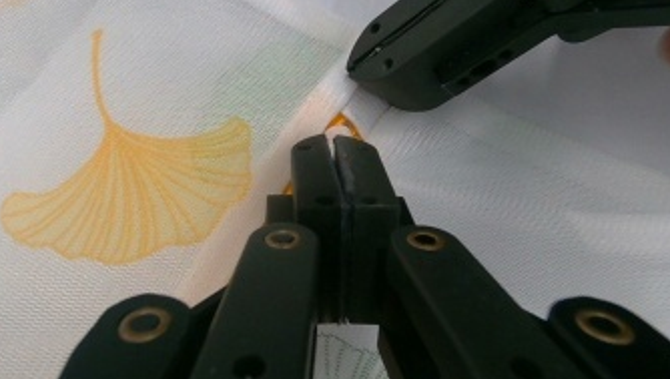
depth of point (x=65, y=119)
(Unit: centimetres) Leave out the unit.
10.2
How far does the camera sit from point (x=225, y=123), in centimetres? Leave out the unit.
11.2
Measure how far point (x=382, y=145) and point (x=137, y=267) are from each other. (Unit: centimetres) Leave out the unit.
7.0
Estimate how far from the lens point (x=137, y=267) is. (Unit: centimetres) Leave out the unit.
9.6
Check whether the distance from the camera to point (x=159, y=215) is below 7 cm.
no
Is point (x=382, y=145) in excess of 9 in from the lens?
no
